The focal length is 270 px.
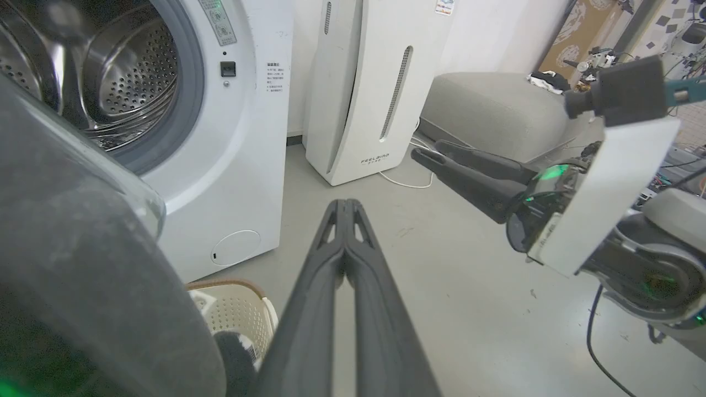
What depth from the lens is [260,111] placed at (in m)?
0.456

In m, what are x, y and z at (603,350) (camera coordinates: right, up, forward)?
(0.675, -0.421, 0.671)

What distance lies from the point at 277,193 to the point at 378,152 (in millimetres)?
512

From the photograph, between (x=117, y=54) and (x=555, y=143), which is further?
(x=555, y=143)

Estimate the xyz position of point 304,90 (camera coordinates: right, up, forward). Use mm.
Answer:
(-181, 407, 1081)

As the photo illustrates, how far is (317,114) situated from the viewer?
96.8 cm

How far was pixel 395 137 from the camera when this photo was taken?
1011 mm

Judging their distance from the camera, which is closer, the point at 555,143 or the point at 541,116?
the point at 541,116

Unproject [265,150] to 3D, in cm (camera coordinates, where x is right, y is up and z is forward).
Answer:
(-16.0, 7.9, 51.0)

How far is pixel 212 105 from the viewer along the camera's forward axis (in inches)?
16.65

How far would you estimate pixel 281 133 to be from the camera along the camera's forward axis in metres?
0.506

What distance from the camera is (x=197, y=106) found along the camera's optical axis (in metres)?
0.411

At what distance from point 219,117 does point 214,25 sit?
5.37 inches

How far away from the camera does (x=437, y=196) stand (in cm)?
108.9

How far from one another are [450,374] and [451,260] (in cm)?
33.5

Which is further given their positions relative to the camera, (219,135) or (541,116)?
(541,116)

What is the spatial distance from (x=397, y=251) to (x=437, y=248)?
0.141m

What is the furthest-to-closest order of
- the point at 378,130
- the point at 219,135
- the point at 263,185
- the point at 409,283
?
the point at 378,130, the point at 409,283, the point at 263,185, the point at 219,135

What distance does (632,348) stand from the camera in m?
0.687

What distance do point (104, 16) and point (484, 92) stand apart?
4.138ft

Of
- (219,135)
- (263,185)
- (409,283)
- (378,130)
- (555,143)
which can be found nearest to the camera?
(219,135)

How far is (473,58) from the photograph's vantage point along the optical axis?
1.432 meters

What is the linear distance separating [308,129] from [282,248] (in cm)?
57.4
